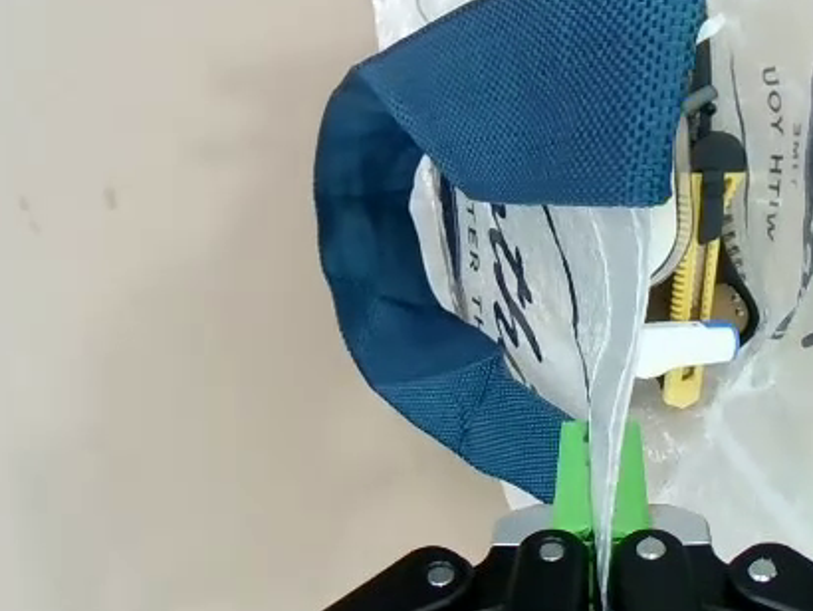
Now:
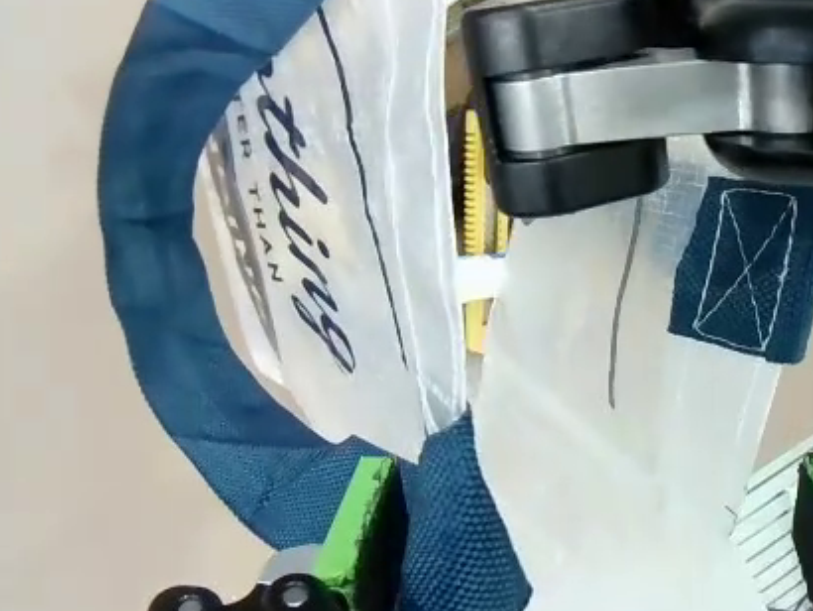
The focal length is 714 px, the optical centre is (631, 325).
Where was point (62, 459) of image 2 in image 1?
[235, 477]
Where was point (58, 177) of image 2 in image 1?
[244, 200]
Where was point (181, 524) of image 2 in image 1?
[355, 547]
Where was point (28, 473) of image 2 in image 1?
[196, 488]
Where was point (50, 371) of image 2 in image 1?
[228, 392]
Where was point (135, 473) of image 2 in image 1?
[312, 495]
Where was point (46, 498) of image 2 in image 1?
[214, 514]
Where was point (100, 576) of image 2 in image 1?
[263, 591]
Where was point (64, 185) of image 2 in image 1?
[251, 208]
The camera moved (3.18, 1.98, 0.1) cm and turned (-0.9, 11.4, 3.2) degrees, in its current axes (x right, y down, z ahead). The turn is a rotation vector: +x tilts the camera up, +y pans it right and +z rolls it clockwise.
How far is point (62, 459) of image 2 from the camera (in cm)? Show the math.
Same point in image 1: (235, 477)
Lens distortion: too large to triangulate
Depth by eye ≈ 29.5 cm
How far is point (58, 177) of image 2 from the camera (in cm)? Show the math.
Same point in image 1: (244, 200)
Lens distortion: too large to triangulate
Depth by eye ≈ 27.3 cm
